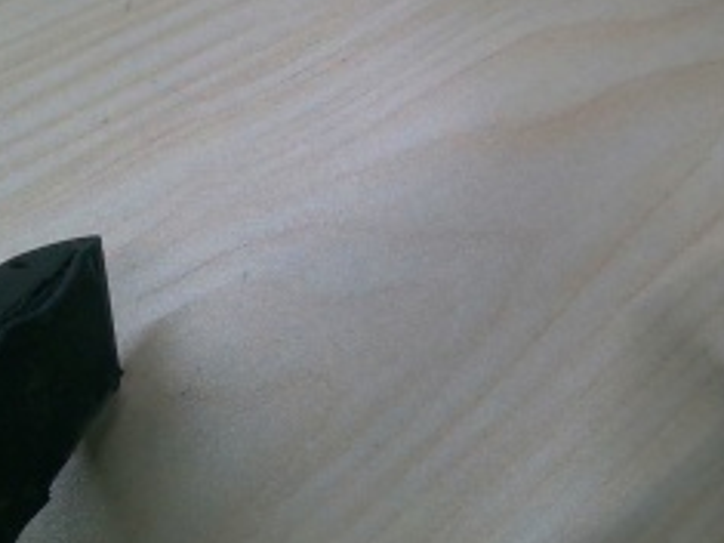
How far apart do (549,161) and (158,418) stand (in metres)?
0.074

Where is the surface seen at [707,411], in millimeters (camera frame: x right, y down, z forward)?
(49, 20, 96)

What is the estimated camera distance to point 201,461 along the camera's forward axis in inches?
3.73

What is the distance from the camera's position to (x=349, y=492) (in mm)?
93

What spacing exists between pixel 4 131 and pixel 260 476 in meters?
0.076

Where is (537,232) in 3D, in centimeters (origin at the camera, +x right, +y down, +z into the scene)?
(2.8, -0.6, 10.8)

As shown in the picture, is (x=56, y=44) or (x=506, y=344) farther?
(x=56, y=44)

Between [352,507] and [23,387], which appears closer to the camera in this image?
[23,387]

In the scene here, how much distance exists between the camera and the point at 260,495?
0.305ft

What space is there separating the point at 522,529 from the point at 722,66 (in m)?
0.090

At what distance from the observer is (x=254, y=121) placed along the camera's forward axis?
11.7 centimetres

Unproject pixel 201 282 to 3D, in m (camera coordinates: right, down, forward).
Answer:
(-0.025, 0.002, 0.105)

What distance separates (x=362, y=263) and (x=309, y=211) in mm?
13

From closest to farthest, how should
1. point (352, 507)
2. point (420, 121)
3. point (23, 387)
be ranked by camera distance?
point (23, 387) → point (352, 507) → point (420, 121)

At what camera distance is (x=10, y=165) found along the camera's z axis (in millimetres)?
114

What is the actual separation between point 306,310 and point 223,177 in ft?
0.092

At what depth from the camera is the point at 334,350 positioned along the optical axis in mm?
101

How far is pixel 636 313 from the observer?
4.01 inches

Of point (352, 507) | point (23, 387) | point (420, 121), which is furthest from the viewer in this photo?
point (420, 121)

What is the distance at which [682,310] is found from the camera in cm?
10.2

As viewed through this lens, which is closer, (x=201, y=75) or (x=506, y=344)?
(x=506, y=344)

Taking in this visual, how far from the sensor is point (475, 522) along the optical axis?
91mm

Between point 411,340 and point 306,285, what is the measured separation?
0.72 inches
